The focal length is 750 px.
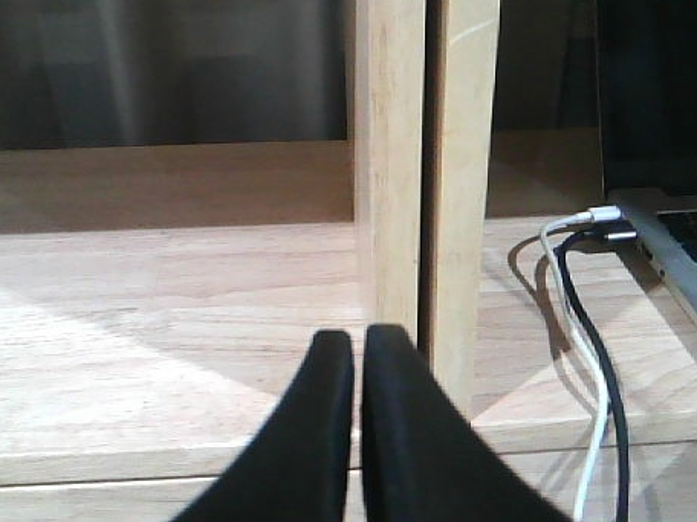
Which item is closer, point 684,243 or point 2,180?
point 684,243

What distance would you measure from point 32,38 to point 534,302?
1.486 feet

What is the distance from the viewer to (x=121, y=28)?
0.602 metres

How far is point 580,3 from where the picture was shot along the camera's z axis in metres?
0.582

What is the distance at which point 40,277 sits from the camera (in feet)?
1.397

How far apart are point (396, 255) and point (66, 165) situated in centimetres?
35.6

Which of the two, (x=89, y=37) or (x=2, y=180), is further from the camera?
(x=89, y=37)

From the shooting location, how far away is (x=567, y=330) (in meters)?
0.366

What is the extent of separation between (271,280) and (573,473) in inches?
7.09

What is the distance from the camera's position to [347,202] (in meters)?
0.490

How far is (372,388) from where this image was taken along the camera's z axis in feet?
0.325

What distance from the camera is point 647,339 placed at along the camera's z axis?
37.2 centimetres

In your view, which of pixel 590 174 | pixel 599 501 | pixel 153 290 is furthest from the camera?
pixel 590 174

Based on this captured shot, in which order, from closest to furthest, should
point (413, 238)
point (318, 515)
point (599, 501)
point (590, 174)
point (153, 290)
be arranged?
point (318, 515)
point (413, 238)
point (599, 501)
point (153, 290)
point (590, 174)

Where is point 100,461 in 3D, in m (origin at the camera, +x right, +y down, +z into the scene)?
(-0.102, 0.082, 0.323)

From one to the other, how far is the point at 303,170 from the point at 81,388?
23.4 centimetres

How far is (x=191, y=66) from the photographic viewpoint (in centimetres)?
62.4

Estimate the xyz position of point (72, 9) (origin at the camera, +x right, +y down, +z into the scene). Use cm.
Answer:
(-21.9, -20.0, 59.3)

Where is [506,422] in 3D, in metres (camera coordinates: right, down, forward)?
(0.068, 0.069, 0.332)

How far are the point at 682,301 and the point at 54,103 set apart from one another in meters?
0.509

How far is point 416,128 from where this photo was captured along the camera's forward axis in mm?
250

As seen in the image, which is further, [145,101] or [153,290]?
[145,101]

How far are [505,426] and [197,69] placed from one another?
0.421m
